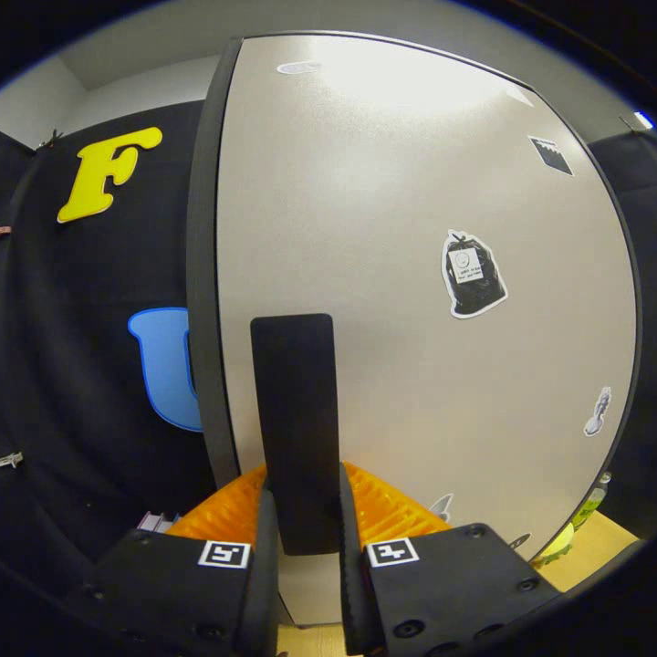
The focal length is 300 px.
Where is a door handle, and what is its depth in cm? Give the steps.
Location: (294, 429)
Opposite edges: (264, 438), (338, 432)
Size in pixels = √((338 − 264)² + (438 − 432)²) = 74 px
True size ≈ 2.7 cm
Depth = focal length × true size / size in pixels = 300 × 2.7 / 74 = 10.9 cm
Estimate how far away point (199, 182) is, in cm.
13.1
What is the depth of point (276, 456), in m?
0.105
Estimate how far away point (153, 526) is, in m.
0.286
